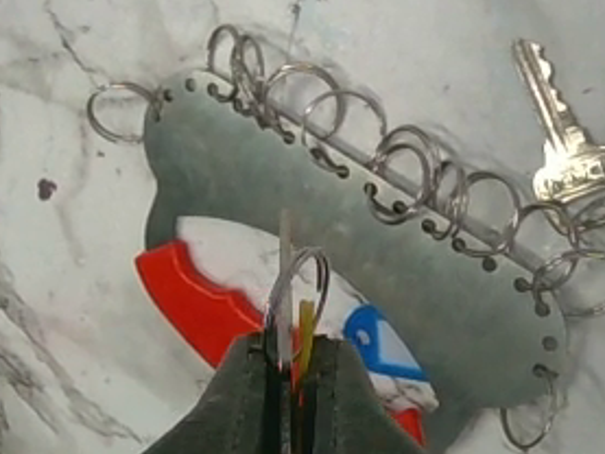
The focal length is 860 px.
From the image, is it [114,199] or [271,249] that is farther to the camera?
[114,199]

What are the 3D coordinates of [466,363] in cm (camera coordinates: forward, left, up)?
(24.4, -4.7, -3.9)

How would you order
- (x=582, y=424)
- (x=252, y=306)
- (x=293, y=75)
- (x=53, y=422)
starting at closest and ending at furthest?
(x=582, y=424) → (x=293, y=75) → (x=252, y=306) → (x=53, y=422)

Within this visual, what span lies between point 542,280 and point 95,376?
17.3cm

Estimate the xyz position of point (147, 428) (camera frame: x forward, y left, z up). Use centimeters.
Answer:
(31.3, 5.6, -7.4)

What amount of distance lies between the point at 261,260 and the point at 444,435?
0.079 metres

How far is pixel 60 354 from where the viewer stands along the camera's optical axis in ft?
1.073

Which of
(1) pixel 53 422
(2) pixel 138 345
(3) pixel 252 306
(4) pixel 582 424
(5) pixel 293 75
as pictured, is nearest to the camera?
(4) pixel 582 424

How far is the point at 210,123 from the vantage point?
0.270 metres

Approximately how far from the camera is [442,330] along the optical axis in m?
0.246

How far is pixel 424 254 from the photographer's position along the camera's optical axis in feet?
0.808

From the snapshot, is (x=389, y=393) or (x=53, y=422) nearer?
(x=389, y=393)

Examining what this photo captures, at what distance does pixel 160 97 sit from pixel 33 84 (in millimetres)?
56

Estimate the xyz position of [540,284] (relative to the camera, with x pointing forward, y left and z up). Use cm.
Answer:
(23.1, -6.5, -1.6)

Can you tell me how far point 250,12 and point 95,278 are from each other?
0.374 feet

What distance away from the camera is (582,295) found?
22.7cm

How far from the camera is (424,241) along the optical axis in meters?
0.246

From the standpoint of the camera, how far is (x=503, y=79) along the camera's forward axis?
0.226 meters

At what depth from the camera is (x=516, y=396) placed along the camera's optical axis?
0.787 ft

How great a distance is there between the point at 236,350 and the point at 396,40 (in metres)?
0.132

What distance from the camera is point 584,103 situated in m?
0.217

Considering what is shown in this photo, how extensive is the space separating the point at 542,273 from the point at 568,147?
3.5cm

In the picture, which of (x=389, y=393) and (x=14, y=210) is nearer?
(x=389, y=393)
